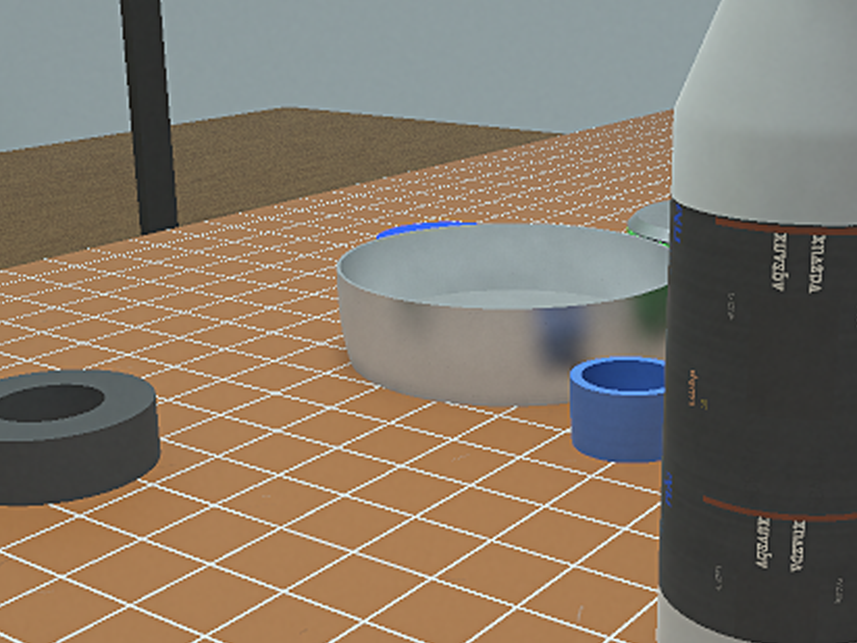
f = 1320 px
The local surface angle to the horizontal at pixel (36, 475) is 90°.
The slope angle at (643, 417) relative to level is 89°.
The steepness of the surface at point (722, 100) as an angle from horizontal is 68°.
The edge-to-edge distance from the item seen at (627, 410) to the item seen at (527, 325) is 0.7 inches.
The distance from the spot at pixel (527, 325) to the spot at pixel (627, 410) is 2.2 inches.
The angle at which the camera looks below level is 17°.
